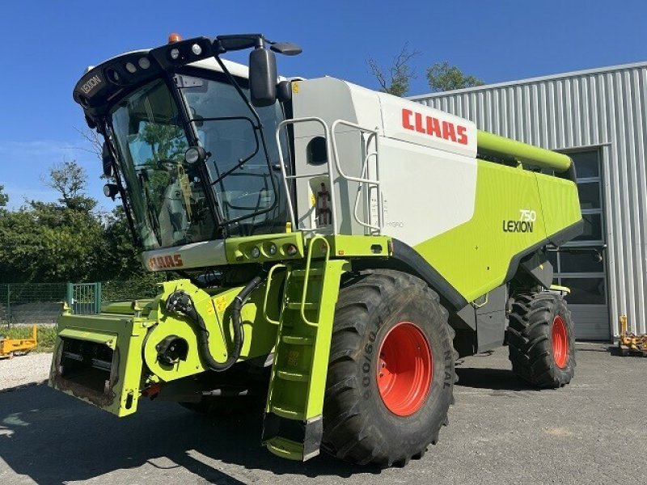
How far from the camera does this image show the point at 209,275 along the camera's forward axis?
5.32 meters

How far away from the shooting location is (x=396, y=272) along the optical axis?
14.5ft

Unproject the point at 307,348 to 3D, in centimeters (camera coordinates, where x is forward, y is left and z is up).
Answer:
(377, 10, -70)

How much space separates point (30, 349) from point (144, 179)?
8597mm

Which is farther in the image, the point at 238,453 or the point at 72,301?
the point at 72,301

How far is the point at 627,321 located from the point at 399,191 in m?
7.87

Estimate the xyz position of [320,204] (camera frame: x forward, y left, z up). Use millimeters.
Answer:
(4641, 23, 312)

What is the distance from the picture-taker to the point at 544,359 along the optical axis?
6.61 meters

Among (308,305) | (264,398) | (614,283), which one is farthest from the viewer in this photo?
(614,283)

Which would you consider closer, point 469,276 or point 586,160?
point 469,276

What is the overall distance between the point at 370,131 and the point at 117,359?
252 cm

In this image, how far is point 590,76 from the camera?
11.0 meters

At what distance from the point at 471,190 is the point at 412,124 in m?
1.09

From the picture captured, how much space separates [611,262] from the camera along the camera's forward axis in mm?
10742

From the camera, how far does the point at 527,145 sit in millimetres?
7574

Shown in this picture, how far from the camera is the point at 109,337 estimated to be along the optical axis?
3826mm

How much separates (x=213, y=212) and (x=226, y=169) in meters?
0.37

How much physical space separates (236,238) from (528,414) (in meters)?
3.44

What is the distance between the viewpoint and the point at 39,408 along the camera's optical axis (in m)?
6.76

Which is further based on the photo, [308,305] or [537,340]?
[537,340]

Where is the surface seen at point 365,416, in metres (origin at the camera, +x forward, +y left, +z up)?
(3.80, -0.28, -1.16)

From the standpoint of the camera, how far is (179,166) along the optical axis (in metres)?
4.77

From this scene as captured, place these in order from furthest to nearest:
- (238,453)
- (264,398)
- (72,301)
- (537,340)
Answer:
1. (72,301)
2. (537,340)
3. (264,398)
4. (238,453)
